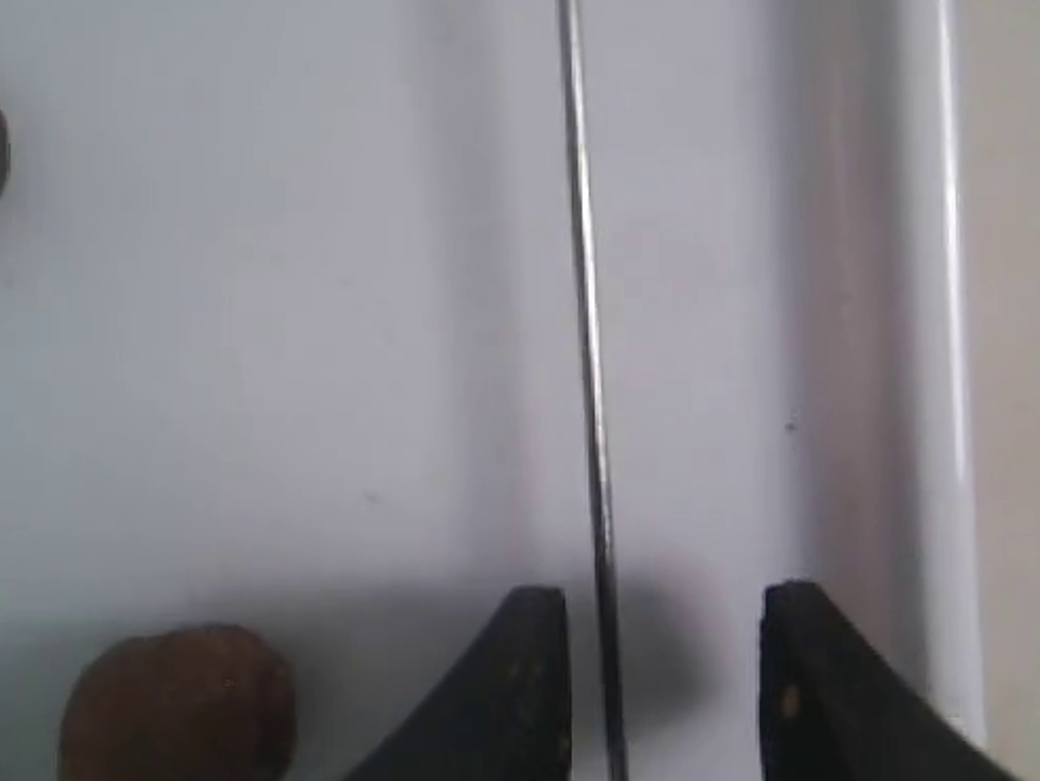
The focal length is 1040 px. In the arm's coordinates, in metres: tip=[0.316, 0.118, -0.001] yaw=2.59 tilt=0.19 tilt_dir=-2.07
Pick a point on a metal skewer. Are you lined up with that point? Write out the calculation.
Metal skewer: pixel (612, 708)
Spot straight below the gripper: (665, 625)
Gap right in the image ≈ -0.007 m
Gap up in the image ≈ -0.011 m
Image right, in the arm's axes = (cos(yaw), sin(yaw)) = (cos(2.59), sin(2.59)) = (-0.852, 0.524)
Image up, in the arm's axes = (-sin(yaw), cos(yaw)) = (-0.524, -0.852)
Move = gap right × image right + gap up × image up = -0.007 × (-0.852, 0.524) + (-0.011) × (-0.524, -0.852) = (0.012, 0.006) m
Goal = tip + move = (0.316, 0.118) + (0.012, 0.006) = (0.328, 0.124) m
Length of the move = √(0.012² + 0.006²) = 0.013 m
Lined up (within 0.02 m)? 0.013 < 0.02, so yes
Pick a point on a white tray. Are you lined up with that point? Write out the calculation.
White tray: pixel (281, 362)
Spot straight below the gripper: (665, 625)
Gap right in the image ≈ -0.048 m
Gap up in the image ≈ 0.033 m
Image right, in the arm's axes = (cos(yaw), sin(yaw)) = (cos(2.59), sin(2.59)) = (-0.852, 0.524)
Image up, in the arm's axes = (-sin(yaw), cos(yaw)) = (-0.524, -0.852)
Move = gap right × image right + gap up × image up = -0.048 × (-0.852, 0.524) + 0.033 × (-0.524, -0.852) = (0.024, -0.053) m
Goal = tip + move = (0.316, 0.118) + (0.024, -0.053) = (0.340, 0.065) m
Length of the move = √(0.024² + (-0.053)²) = 0.058 m
Lined up (within 0.02 m)? 0.058 ≥ 0.02, so no
